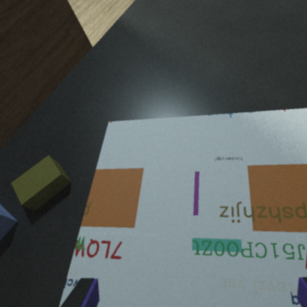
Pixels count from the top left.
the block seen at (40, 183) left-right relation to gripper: Left
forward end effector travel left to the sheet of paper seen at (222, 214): 6.5 centimeters
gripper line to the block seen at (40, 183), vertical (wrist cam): 2.6 centimeters up
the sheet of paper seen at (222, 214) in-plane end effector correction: 2.4 centimeters to the right, 1.1 centimeters up
